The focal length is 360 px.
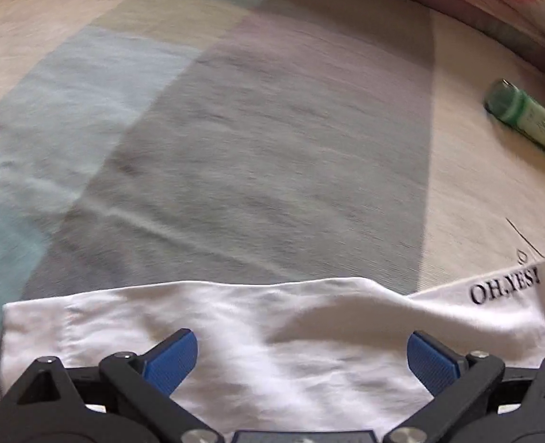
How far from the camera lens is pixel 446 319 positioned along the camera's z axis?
0.202 m

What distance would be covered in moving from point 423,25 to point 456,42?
0.058 meters

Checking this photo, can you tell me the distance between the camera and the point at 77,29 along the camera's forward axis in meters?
0.340

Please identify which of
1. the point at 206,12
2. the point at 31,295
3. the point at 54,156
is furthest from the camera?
the point at 206,12

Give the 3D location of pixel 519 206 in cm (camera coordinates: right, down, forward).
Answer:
(23.4, -1.9, 27.8)

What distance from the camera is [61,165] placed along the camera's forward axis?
0.767 ft

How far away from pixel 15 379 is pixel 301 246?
0.197 m

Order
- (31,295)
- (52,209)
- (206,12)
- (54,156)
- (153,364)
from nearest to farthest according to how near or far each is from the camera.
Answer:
(153,364), (31,295), (52,209), (54,156), (206,12)

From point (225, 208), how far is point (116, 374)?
0.512ft

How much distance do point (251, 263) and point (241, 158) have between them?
0.274ft

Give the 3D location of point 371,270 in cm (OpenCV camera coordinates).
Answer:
(6.3, 3.1, 21.9)

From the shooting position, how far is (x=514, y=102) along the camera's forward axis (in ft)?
1.073

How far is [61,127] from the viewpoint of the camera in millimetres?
254

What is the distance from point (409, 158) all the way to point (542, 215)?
159 mm

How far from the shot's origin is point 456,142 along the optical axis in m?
0.307

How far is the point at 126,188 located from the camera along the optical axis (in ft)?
0.755

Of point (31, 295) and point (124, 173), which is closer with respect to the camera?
point (31, 295)

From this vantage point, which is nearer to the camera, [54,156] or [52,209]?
[52,209]

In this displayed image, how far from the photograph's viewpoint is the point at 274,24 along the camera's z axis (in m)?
0.375

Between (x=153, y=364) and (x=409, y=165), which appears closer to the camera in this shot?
(x=153, y=364)

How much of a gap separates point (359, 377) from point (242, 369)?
6.5 centimetres

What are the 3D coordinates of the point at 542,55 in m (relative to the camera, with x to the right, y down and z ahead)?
(0.511, -0.341, 0.485)

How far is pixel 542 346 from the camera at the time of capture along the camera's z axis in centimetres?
20.2
